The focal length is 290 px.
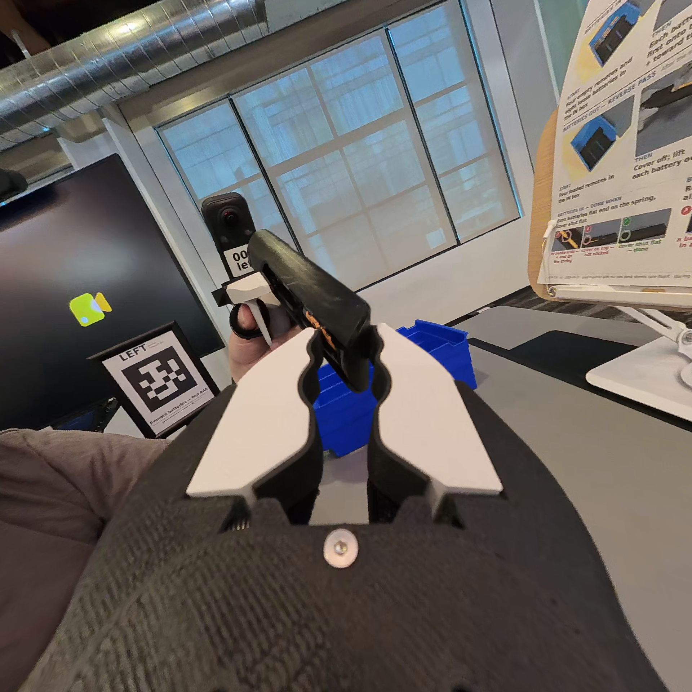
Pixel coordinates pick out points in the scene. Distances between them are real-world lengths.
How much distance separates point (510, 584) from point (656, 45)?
1.421 ft

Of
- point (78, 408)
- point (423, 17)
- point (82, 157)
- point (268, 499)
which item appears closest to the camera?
point (268, 499)

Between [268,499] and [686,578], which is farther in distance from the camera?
[686,578]

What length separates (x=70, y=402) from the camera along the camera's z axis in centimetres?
147.5

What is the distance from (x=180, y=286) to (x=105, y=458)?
123.2cm

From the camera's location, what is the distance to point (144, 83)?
1.98 metres

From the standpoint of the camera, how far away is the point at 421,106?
2.76 meters

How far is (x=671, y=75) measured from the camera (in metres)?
0.24

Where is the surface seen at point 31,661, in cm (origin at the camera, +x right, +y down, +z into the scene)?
(-27.5, 27.6, 25.4)

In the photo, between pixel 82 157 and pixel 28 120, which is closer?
pixel 28 120

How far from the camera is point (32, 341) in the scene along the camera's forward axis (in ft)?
4.58

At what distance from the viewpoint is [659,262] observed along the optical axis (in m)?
0.26

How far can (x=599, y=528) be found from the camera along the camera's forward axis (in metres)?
0.24

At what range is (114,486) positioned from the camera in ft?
1.18

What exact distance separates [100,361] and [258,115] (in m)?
2.80

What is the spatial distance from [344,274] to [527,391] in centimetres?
270.7

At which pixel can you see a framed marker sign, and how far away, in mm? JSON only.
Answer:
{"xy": [157, 374], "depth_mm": 902}

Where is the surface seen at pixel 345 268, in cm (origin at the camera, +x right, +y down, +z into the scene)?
(-0.6, -79.7, 299.2)

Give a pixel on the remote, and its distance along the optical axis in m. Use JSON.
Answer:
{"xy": [318, 284], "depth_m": 0.146}
